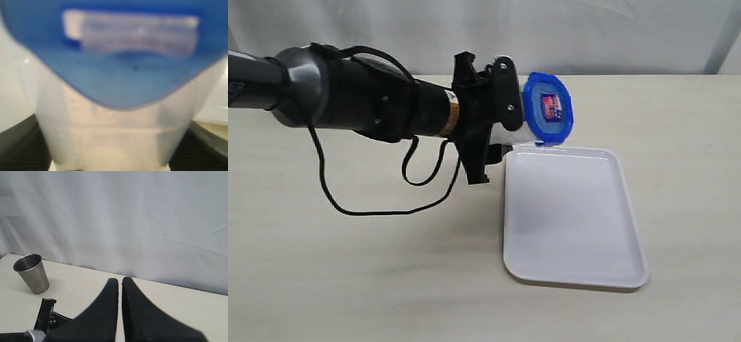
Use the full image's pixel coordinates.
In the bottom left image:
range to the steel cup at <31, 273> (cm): 55.9
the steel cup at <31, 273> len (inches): 5.4
